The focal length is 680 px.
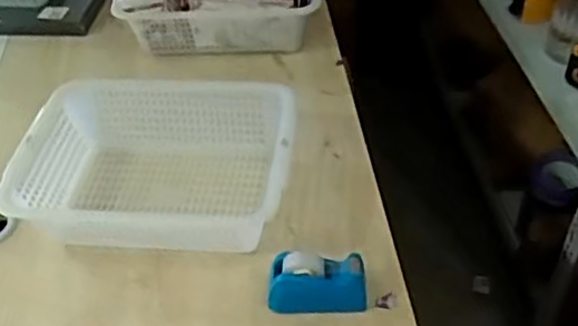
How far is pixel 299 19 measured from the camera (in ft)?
3.82

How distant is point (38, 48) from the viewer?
4.232ft

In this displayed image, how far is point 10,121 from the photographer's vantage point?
1223 millimetres

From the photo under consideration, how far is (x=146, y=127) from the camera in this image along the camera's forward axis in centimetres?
102.4

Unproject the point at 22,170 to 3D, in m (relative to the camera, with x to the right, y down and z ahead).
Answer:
(-0.341, 0.010, 0.873)

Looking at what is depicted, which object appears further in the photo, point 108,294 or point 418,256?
point 418,256

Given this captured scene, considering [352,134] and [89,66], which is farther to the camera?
[89,66]

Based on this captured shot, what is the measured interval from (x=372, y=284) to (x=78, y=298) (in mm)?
361

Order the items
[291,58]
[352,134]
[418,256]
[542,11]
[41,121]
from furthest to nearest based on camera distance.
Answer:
[418,256] > [542,11] > [291,58] > [352,134] > [41,121]

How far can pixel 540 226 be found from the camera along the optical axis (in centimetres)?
141.3

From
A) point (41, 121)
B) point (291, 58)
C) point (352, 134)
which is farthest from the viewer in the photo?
point (291, 58)

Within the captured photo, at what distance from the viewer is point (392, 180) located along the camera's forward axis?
1905mm

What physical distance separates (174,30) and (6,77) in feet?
1.12

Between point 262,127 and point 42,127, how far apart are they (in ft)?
1.00

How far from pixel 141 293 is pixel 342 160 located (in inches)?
13.91

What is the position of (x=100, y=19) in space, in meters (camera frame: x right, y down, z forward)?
(-0.373, -0.285, 1.355)

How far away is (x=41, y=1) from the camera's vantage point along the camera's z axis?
130.5 cm

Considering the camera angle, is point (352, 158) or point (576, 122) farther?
point (576, 122)

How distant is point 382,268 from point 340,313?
0.292ft

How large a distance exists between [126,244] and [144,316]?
11.2 cm

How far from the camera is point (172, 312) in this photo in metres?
0.81

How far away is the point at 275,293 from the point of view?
0.79m

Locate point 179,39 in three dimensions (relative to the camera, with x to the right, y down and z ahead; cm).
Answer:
(-19.1, -21.6, 119.2)
